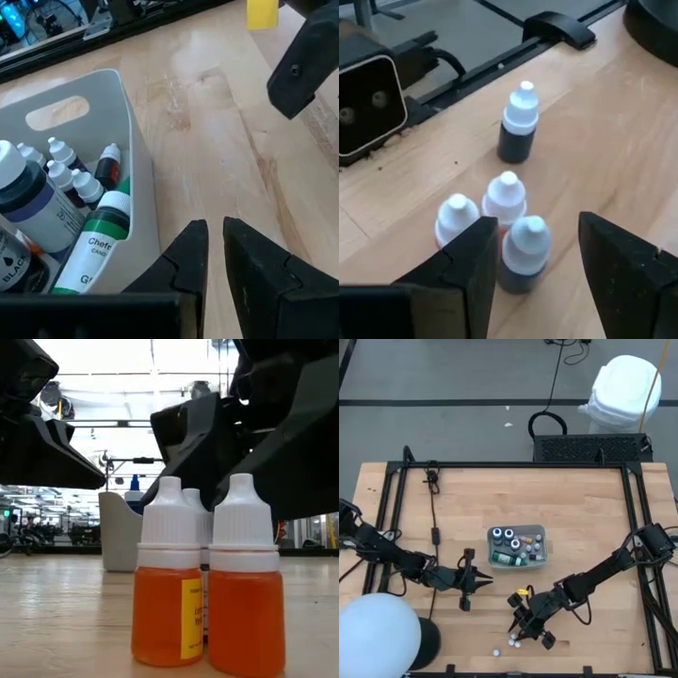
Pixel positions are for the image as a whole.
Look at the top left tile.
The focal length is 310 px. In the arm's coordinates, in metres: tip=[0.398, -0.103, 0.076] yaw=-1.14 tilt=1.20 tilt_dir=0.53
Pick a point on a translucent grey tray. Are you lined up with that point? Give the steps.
Translucent grey tray: pixel (135, 161)
Where the gripper would land if lowered vertically: (243, 317)
Offset right in the picture ≈ -0.050 m
Offset up in the picture ≈ 0.082 m
Picture right, in the arm's axes = (cos(yaw), sin(yaw)) = (cos(-1.14), sin(-1.14)) = (0.418, -0.909)
Picture up, in the arm's axes = (-sin(yaw), cos(yaw)) = (0.909, 0.418)
Move = offset right × picture right + offset up × picture up = -0.050 × (0.418, -0.909) + 0.082 × (0.909, 0.418) = (0.054, 0.080) m
Goal = tip + move = (0.398, -0.103) + (0.054, 0.080) = (0.452, -0.023) m
Length of the move = √(0.054² + 0.080²) = 0.097 m
Lined up (within 0.02 m)? 0.097 ≥ 0.02, so no
